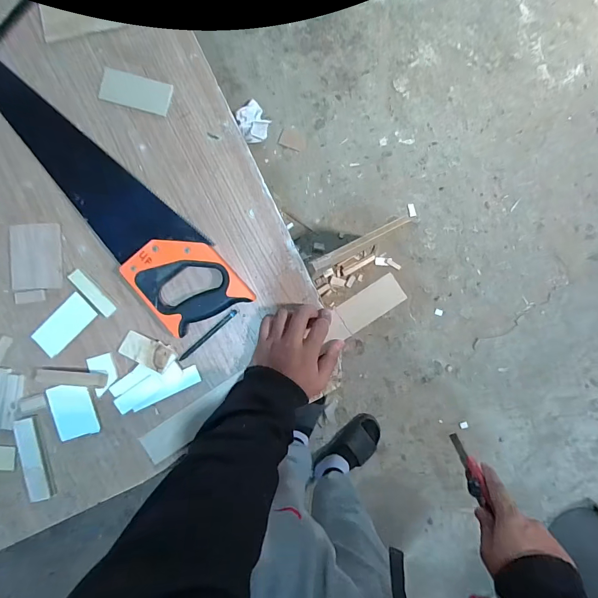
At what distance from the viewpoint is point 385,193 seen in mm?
1241

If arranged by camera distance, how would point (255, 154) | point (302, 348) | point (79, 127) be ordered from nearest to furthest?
point (302, 348)
point (79, 127)
point (255, 154)

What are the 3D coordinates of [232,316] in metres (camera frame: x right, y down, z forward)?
(-0.091, 0.024, 0.490)

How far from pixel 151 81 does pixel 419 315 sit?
1.050 meters

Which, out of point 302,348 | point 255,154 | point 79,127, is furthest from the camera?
point 255,154

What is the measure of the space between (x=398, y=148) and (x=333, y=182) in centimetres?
25.6

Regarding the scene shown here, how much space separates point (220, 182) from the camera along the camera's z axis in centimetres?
49.1

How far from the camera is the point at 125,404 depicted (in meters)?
0.486

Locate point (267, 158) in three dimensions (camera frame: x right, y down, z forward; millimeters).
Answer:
(-108, -481, 1223)

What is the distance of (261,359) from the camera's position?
459 millimetres

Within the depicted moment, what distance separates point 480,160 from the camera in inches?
49.05

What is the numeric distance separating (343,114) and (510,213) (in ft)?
2.216

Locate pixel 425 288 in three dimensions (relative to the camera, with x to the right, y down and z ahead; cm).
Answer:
(44.6, -3.7, 125.8)

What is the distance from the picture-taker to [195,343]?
48.9 centimetres

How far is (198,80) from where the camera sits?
491 mm

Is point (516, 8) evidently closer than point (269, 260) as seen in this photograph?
No

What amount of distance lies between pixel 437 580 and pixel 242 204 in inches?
57.59

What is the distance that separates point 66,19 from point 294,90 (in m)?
0.883

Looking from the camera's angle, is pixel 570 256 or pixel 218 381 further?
pixel 570 256

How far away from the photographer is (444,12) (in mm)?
1257

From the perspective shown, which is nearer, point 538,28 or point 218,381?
point 218,381

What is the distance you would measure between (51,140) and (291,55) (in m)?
1.033

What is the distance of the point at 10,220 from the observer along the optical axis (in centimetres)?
48.7
